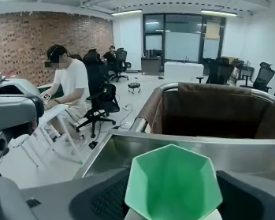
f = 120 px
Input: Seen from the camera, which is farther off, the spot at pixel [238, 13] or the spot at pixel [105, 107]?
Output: spot at pixel [238, 13]
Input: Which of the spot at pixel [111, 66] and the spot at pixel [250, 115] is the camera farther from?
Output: spot at pixel [111, 66]
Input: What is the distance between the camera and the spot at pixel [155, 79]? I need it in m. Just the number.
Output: 4.42
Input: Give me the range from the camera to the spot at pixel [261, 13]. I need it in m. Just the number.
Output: 1.68
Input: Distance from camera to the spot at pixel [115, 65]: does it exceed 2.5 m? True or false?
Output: true
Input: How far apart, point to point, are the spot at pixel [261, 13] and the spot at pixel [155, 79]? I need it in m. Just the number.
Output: 4.27
